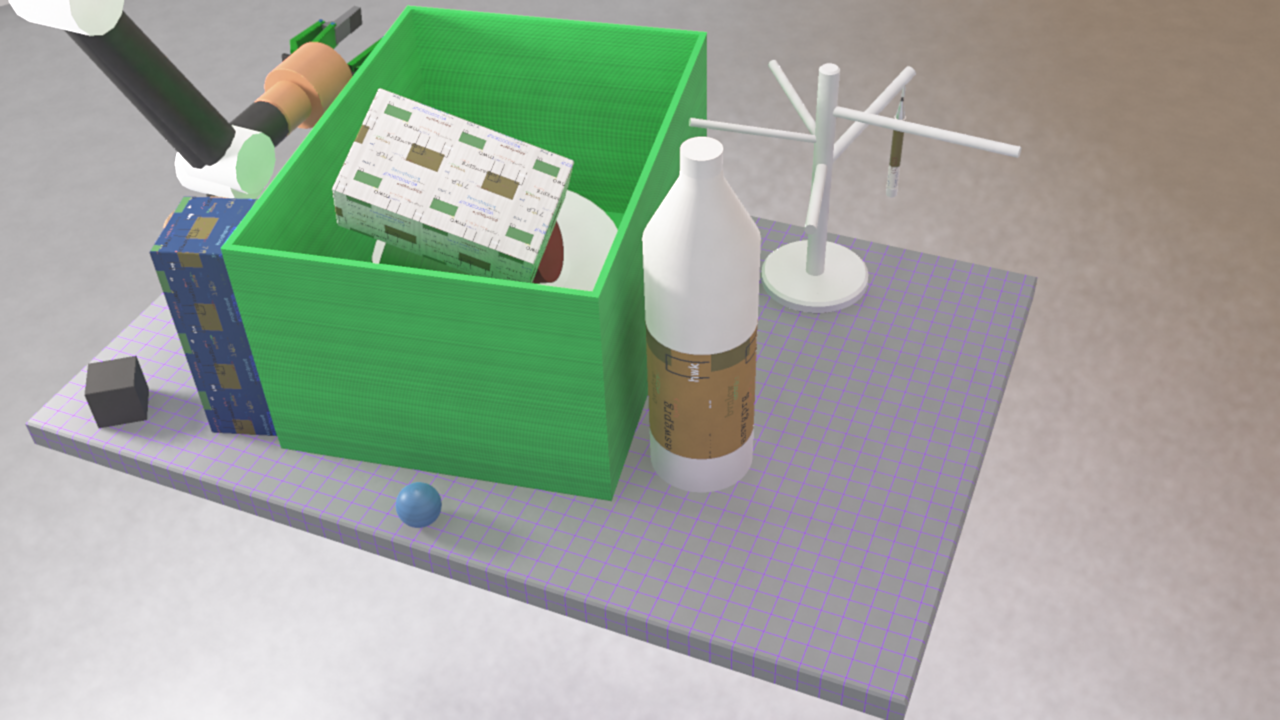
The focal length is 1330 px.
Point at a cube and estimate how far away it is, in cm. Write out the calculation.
Location: (117, 392)
Edge pixels: (111, 360), (121, 423)
Size in the image = sqrt((121 - 111)**2 + (423 - 360)**2) = 64 px
True size ~ 5.7 cm
Depth = focal length * true size / size in the image = 1330 * 5.7 / 64 = 118.5 cm
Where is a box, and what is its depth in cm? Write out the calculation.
Location: (450, 190)
Edge pixels: (349, 153), (552, 229)
Size in the image = sqrt((552 - 349)**2 + (229 - 153)**2) = 217 px
True size ~ 16.6 cm
Depth = focal length * true size / size in the image = 1330 * 16.6 / 217 = 101.7 cm
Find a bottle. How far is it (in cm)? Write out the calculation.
Location: (701, 326)
Edge pixels: (645, 315), (757, 315)
Size in the image = 757 - 645 = 112 px
True size ~ 8.5 cm
Depth = focal length * true size / size in the image = 1330 * 8.5 / 112 = 100.9 cm
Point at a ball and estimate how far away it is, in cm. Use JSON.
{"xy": [418, 505], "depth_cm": 107.2}
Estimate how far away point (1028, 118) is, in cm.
271.5
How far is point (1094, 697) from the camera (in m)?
1.70
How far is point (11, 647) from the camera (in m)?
1.81
